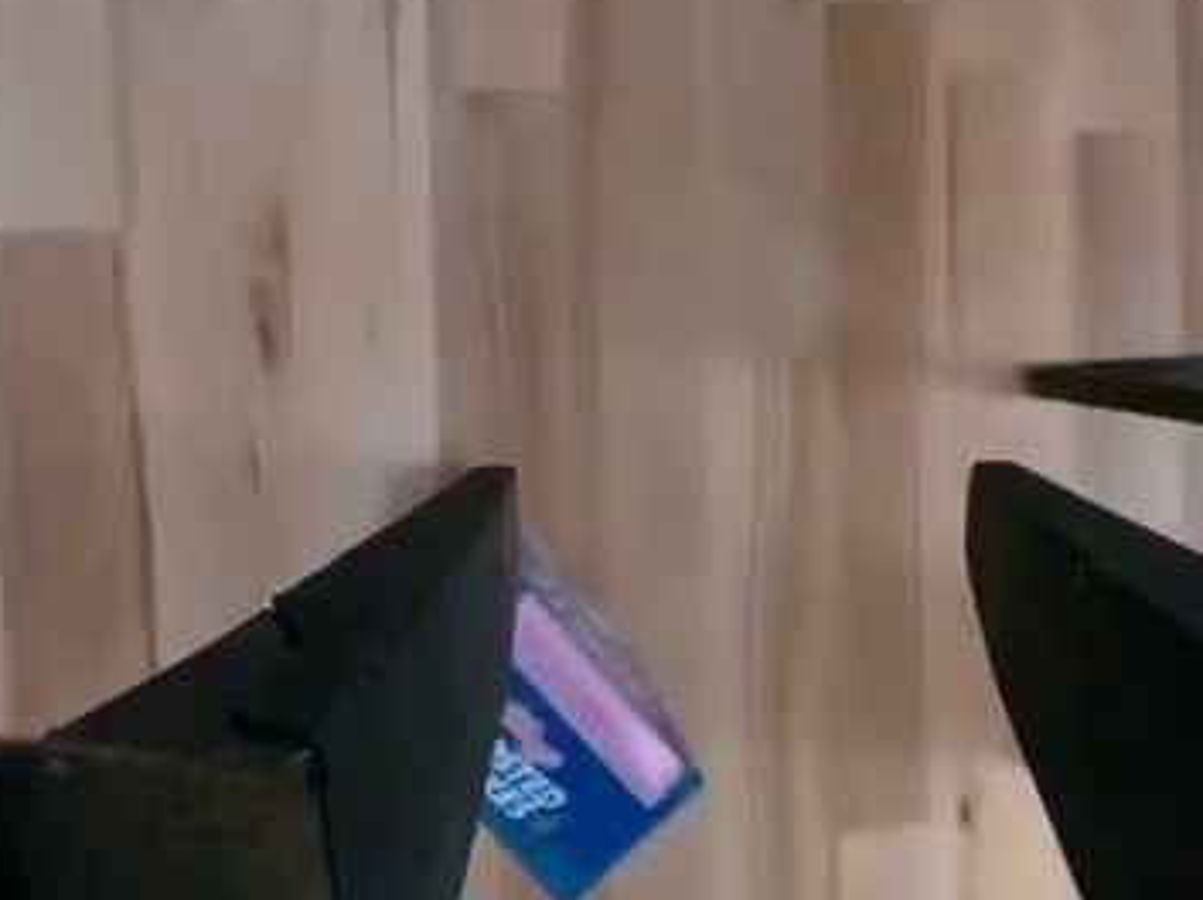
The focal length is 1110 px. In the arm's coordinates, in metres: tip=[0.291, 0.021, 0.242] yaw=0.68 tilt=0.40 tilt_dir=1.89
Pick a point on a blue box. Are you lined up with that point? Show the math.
Blue box: pixel (577, 761)
Spot straight below the gripper: (569, 385)
Error right in the image ≈ -0.007 m
Error up in the image ≈ -0.077 m
Image right, in the arm's axes = (cos(yaw), sin(yaw)) = (cos(0.68), sin(0.68)) = (0.778, 0.629)
Image up, in the arm's axes = (-sin(yaw), cos(yaw)) = (-0.629, 0.778)
Move = error right * image right + error up * image up = -0.007 * (0.778, 0.629) + (-0.077) * (-0.629, 0.778) = (0.043, -0.064) m
Goal = tip + move = (0.291, 0.021) + (0.043, -0.064) = (0.334, -0.043) m
Length of the move = sqrt(0.043^2 + (-0.064)^2) = 0.077 m
Lined up (within 0.02 m)? 0.077 >= 0.02, so no
